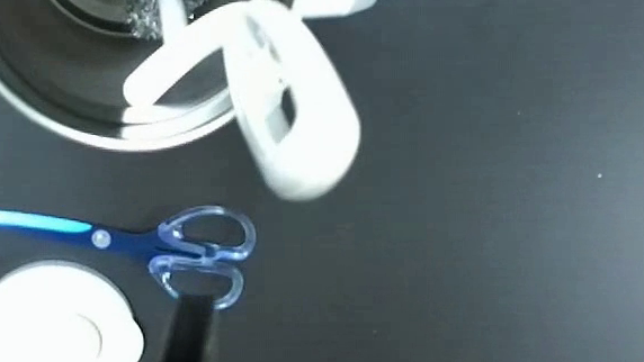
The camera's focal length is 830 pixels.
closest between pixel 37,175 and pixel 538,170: Pixel 37,175.
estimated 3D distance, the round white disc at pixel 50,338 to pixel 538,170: 30.5 cm.
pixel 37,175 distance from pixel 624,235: 36.3 cm.
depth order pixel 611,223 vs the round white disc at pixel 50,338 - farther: Pixel 611,223.
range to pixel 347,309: 51.2 cm.
